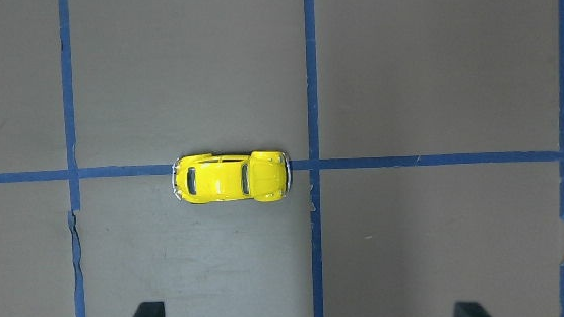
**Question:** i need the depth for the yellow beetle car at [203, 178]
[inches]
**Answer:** I'd estimate 17 in.

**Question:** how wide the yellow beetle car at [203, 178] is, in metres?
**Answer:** Best guess: 0.04 m.

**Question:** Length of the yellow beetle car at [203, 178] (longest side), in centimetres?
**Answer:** About 11 cm, I think.

